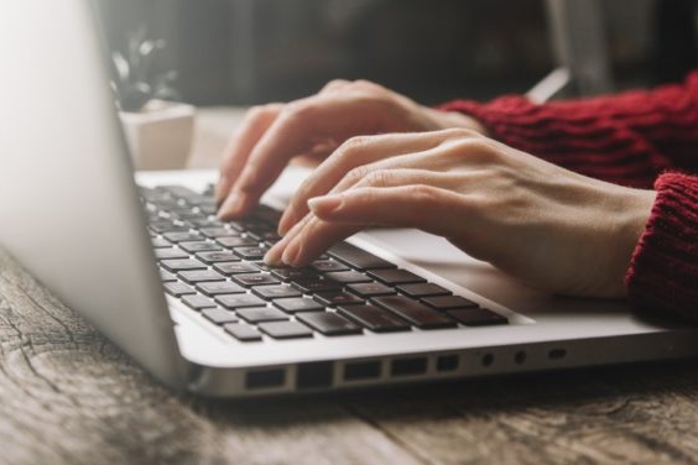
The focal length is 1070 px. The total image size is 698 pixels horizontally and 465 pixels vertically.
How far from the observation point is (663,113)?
1.09 metres

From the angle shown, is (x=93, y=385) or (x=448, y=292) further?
(x=448, y=292)

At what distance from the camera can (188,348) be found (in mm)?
499

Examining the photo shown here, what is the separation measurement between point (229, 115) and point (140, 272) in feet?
3.46

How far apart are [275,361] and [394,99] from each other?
0.47 meters

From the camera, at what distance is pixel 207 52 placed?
4010 millimetres

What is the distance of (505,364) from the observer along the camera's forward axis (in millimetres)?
544

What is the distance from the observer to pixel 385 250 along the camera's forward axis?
0.73 m

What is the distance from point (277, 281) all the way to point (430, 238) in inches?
7.0

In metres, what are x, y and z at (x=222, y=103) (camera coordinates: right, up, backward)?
(-0.47, 0.47, -3.90)

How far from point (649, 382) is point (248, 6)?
11.8ft

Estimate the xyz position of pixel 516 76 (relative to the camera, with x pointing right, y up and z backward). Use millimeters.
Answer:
(743, 694, -4750)

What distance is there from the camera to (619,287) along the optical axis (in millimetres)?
634

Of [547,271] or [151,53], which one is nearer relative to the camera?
[547,271]

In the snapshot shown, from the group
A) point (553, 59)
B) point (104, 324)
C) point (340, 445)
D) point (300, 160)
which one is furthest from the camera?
point (553, 59)

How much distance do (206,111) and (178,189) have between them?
2.02ft

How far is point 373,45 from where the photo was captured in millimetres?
4355

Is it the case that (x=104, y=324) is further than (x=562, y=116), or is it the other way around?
(x=562, y=116)

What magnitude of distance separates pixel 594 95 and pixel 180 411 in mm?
1205

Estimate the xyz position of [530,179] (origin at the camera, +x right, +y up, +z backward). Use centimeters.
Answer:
(11, 3, -66)

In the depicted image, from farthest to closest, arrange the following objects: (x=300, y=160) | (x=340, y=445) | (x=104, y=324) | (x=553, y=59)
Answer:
1. (x=553, y=59)
2. (x=300, y=160)
3. (x=104, y=324)
4. (x=340, y=445)

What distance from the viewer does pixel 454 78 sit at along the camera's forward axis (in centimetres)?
457

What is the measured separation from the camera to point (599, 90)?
1.59m
